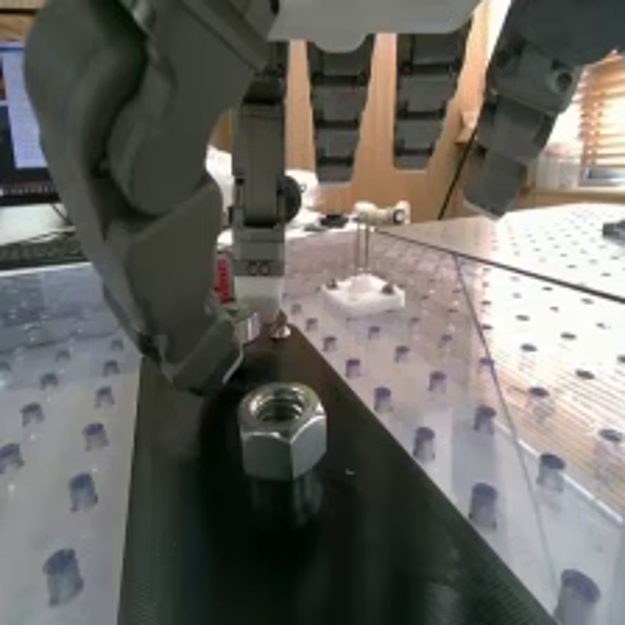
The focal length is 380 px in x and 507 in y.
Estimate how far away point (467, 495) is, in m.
0.098
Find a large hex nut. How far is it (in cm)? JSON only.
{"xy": [280, 425], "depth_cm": 7.8}
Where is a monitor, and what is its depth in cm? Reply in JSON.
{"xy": [23, 177], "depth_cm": 87.1}
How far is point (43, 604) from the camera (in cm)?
7.8
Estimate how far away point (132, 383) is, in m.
0.159
